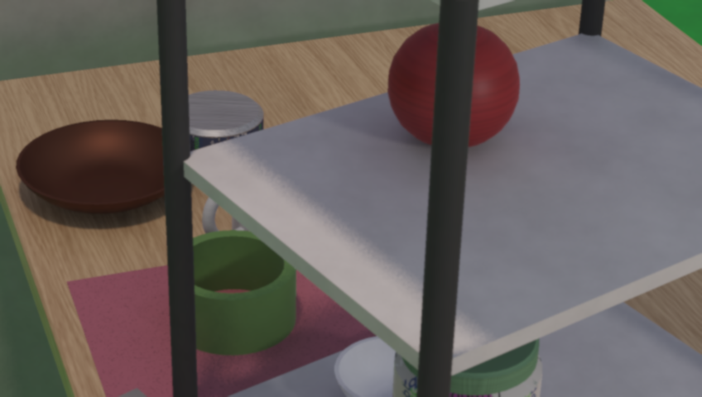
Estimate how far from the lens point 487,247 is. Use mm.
850 mm
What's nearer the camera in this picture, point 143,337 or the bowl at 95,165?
point 143,337
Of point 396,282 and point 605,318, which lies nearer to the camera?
point 396,282
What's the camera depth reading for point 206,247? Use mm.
1151 mm
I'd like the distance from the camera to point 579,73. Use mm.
1044 mm
